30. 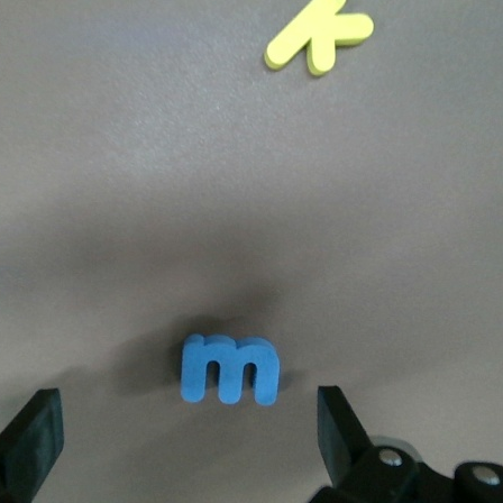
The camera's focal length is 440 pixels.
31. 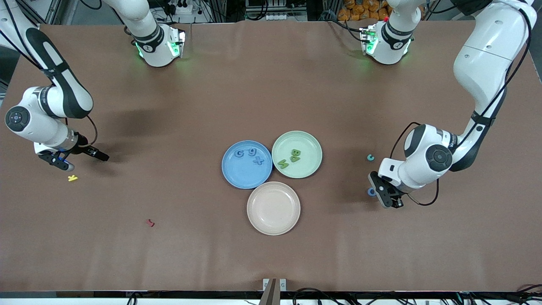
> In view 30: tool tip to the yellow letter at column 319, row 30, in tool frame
0.043 m right, 0.128 m up and 0.008 m back from the fingertips.
